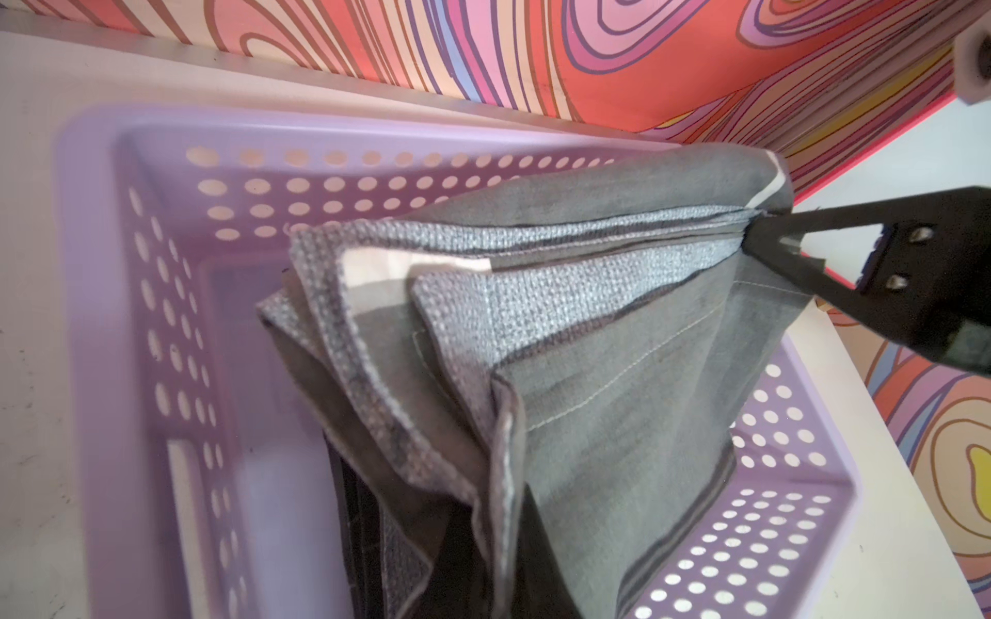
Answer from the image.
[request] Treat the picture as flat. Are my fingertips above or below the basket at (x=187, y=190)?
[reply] below
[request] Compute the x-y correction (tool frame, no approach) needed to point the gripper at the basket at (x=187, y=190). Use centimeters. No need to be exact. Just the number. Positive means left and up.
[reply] +11, +7
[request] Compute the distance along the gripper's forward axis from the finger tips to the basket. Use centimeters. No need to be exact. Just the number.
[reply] 7
